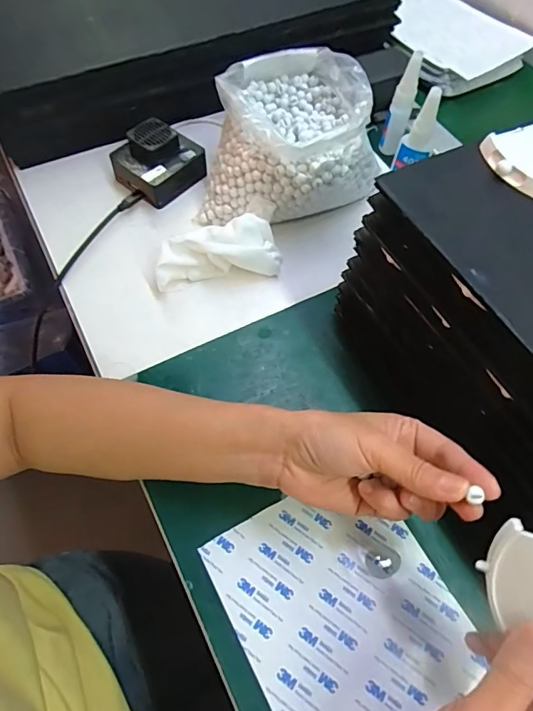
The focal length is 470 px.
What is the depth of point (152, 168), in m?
0.486
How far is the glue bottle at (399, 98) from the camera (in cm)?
52.8
